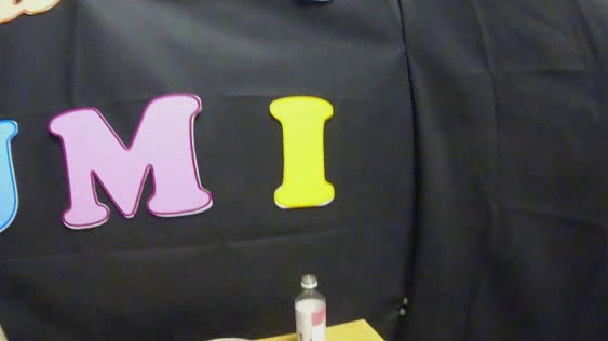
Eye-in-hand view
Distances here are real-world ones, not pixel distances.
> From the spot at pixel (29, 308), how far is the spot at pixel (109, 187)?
451mm
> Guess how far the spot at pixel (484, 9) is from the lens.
777mm
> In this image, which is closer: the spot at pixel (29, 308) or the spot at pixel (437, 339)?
The spot at pixel (29, 308)
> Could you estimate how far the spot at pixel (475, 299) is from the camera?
801mm
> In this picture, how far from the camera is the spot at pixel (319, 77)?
916mm
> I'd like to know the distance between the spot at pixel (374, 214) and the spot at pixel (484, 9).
759mm
